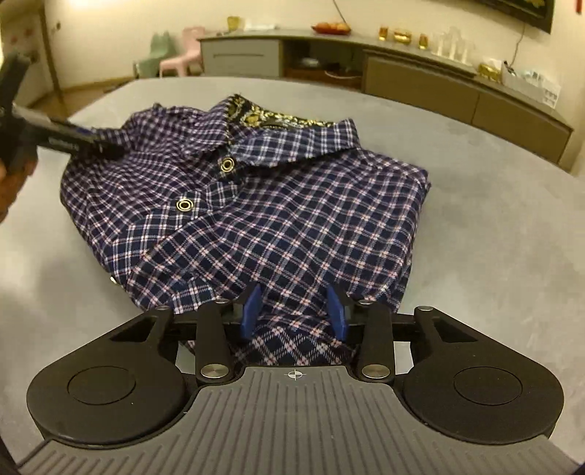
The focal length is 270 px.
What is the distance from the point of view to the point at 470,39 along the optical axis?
3.244ft

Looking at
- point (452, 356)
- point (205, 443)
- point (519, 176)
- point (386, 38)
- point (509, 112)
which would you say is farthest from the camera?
point (386, 38)

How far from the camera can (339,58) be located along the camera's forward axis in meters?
1.348

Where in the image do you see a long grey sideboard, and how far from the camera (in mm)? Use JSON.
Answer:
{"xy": [421, 73], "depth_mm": 1041}

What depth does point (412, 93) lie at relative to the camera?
44.63 inches

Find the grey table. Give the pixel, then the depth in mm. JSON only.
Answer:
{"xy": [494, 219], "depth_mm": 235}

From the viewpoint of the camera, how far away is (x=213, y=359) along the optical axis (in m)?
0.062

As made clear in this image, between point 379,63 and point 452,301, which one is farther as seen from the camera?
point 379,63

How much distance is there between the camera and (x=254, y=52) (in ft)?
4.316

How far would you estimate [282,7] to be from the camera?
1297mm

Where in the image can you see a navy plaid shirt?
(277, 205)

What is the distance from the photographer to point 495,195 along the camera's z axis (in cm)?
26.2

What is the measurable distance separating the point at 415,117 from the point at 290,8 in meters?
1.562

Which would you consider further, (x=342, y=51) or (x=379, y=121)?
(x=342, y=51)

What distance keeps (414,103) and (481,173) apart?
1108mm

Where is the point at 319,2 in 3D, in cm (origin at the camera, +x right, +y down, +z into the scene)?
(12.4, -141.8, 120.1)

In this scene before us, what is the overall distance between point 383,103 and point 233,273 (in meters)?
0.405

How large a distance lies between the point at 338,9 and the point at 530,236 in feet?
5.479

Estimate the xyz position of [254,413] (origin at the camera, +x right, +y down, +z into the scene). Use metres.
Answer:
(-0.009, 0.036, 0.047)

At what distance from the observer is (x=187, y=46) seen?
65.08 inches
